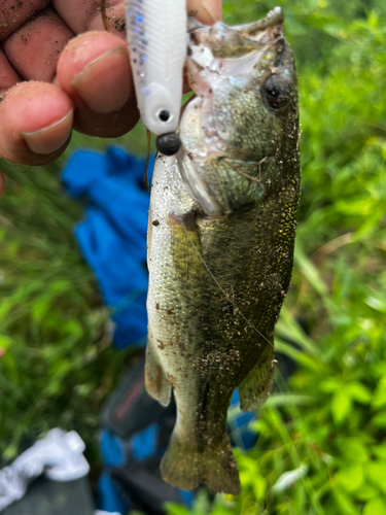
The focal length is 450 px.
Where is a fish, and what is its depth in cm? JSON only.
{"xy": [223, 242], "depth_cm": 14.1}
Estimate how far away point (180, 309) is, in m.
0.149
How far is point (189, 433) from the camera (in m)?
0.170
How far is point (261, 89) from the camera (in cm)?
13.7
